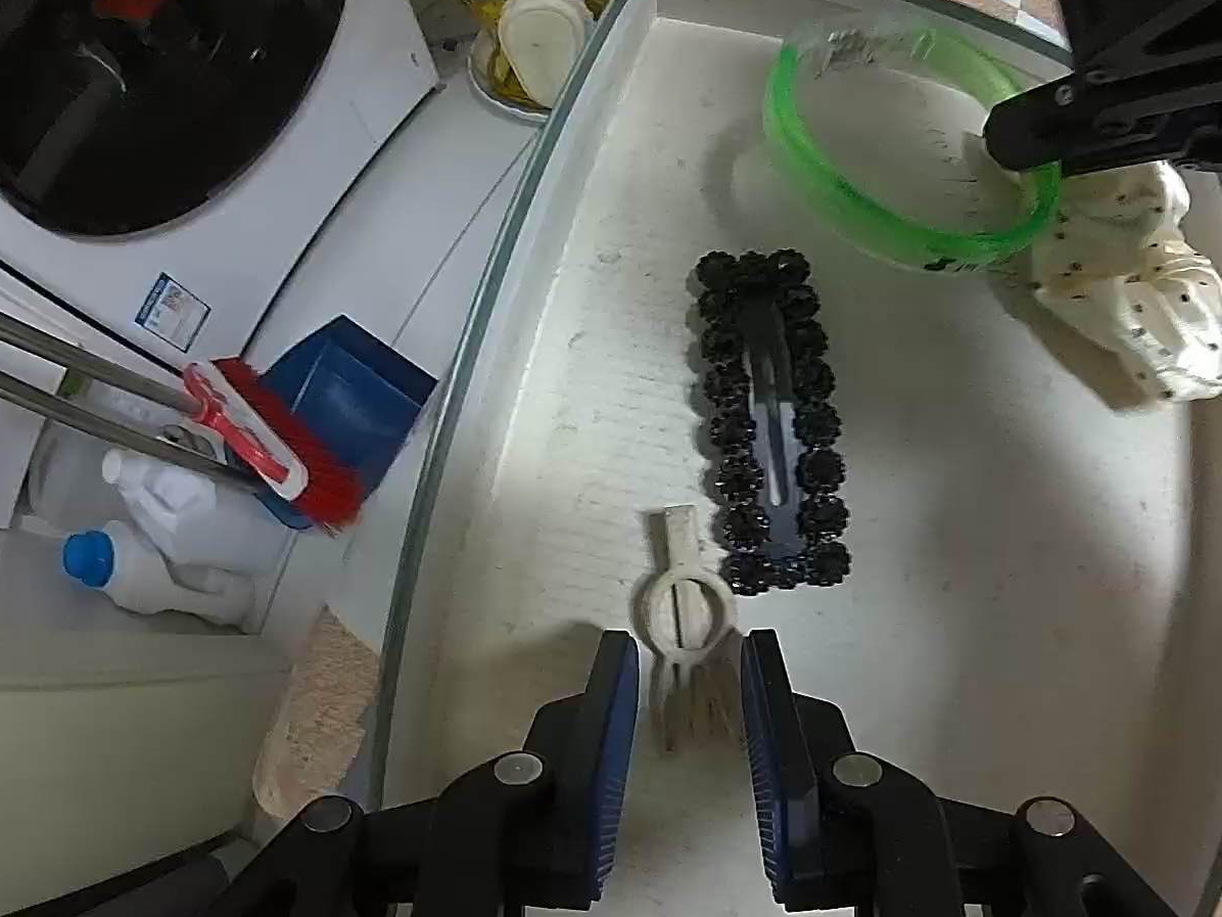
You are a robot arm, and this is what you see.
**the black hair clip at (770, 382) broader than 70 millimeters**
No

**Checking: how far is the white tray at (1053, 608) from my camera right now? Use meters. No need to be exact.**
0.14 meters

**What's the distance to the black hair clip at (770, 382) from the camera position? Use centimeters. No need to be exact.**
14 centimeters

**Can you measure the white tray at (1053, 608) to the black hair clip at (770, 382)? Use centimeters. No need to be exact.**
9 centimeters

